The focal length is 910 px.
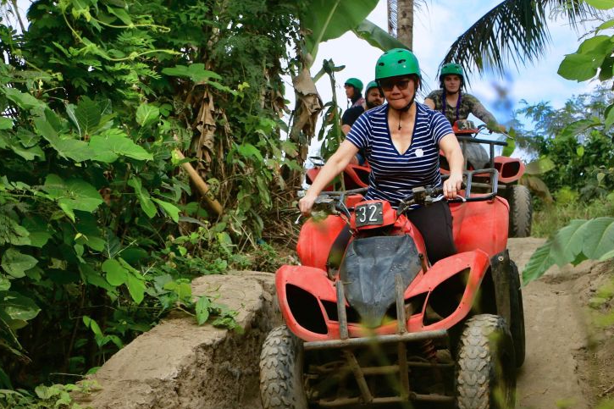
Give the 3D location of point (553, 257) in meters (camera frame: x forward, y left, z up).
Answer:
(2.47, -0.67, -0.14)

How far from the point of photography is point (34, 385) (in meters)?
5.40

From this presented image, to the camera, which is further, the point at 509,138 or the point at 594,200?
the point at 594,200

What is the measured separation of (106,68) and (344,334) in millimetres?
2424

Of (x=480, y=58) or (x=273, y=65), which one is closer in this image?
(x=273, y=65)

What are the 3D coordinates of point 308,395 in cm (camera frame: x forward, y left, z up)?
(501, -1, -105)

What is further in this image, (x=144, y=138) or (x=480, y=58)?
(x=480, y=58)

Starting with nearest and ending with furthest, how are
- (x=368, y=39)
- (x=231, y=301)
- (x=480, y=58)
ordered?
(x=231, y=301) → (x=368, y=39) → (x=480, y=58)

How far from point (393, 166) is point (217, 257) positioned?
87.6 inches

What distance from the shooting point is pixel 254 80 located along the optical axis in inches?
317

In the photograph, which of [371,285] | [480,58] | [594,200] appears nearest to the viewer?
[371,285]

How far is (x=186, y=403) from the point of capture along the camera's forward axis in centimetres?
512

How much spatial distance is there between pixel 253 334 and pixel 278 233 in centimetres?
240

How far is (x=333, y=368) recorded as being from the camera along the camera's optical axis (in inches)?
195

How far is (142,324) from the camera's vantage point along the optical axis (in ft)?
18.7

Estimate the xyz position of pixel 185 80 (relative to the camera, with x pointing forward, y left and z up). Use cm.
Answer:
(794, 107, 109)

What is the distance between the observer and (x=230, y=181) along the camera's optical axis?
786 centimetres

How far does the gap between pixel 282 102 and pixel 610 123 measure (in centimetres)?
597

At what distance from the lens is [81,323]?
5.69 metres

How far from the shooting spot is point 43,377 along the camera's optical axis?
5400 mm

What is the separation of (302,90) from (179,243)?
2.97 metres

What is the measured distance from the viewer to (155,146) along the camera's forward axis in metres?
5.90

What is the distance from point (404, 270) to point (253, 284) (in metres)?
1.86
